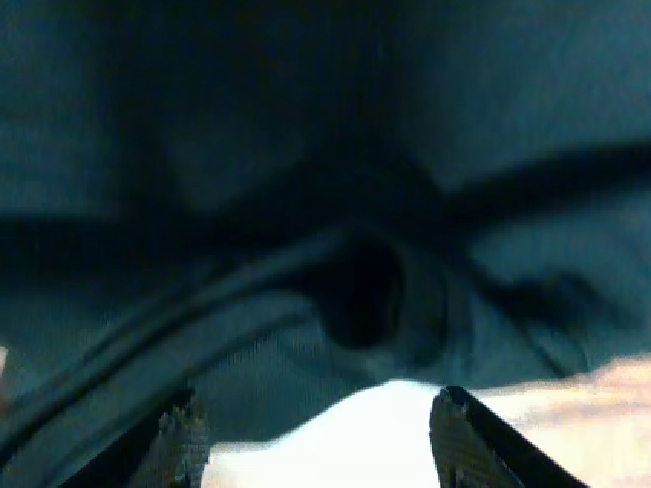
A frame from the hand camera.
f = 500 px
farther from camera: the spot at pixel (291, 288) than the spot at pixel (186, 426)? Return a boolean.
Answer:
true
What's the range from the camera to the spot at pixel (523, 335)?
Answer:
5.5 inches
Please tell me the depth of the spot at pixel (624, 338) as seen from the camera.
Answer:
5.7 inches
